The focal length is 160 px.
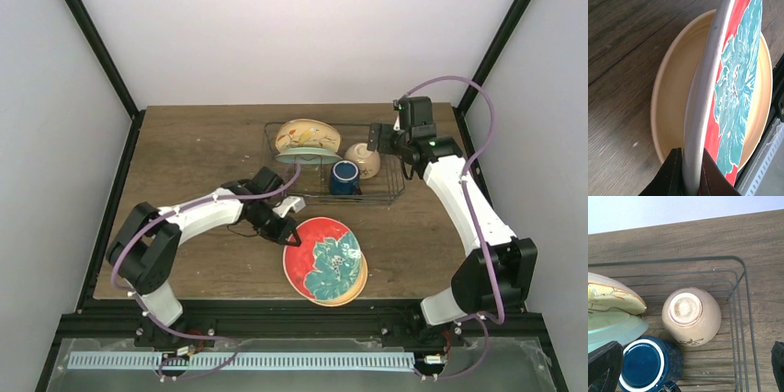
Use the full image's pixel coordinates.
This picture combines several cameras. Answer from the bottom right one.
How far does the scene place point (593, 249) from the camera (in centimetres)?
47.4

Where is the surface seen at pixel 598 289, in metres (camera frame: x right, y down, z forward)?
(-0.144, -0.007, 0.271)

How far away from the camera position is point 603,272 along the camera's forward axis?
0.435 metres

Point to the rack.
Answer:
(744, 281)

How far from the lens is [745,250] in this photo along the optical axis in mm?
385

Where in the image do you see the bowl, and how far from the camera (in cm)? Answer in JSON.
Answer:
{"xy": [691, 314], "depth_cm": 26.5}

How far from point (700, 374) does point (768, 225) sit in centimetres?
39.3

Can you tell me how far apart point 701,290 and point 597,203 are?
351 millimetres

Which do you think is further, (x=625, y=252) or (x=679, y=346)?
(x=625, y=252)

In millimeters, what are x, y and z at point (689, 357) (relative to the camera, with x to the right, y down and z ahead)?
(6, 127, 316)

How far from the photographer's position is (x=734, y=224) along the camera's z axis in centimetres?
42.1

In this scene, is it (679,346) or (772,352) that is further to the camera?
(679,346)

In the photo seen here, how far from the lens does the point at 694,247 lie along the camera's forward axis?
41.5 cm

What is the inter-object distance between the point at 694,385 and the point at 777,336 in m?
0.187

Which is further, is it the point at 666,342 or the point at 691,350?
the point at 691,350

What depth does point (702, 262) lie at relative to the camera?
0.394 meters

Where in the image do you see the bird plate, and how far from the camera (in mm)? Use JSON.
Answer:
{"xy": [597, 294], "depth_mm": 290}

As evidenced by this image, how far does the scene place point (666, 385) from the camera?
0.231 meters

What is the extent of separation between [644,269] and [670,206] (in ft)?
0.573

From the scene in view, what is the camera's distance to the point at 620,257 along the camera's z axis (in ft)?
1.459
